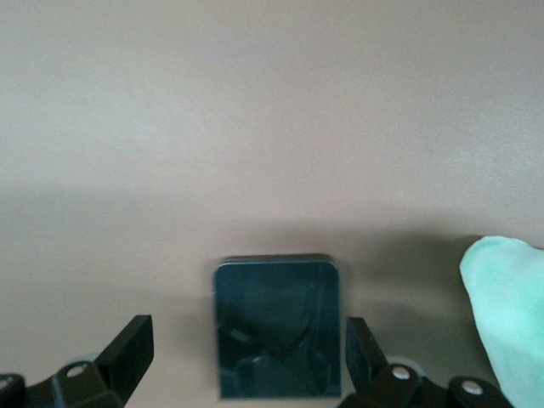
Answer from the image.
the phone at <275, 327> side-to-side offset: 1.2 cm right.
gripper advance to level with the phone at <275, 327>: 2.4 cm.
